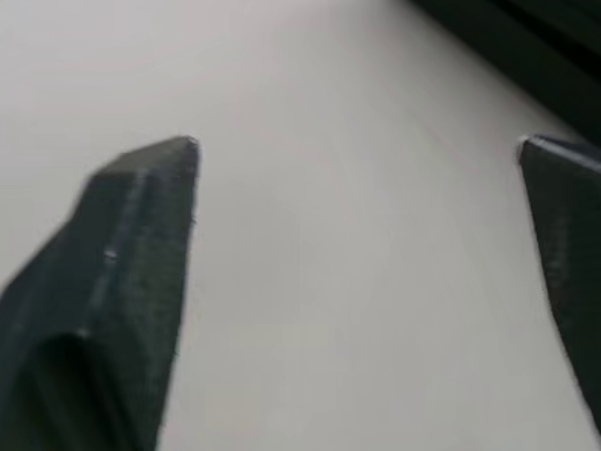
Operator: Would pixel (560, 254) be farther from the viewpoint than pixel (2, 5)? Write 1 for yes and 0 for no.
Robot: 0
Operator: Which of the two, pixel (159, 366) or pixel (499, 61), is further from the camera?
Robot: pixel (499, 61)
Operator: closer to camera: pixel (490, 61) or pixel (127, 245)?
Robot: pixel (127, 245)
Operator: Give the 3D distance separating pixel (2, 5) and pixel (159, 366).
Robot: 26.0 cm
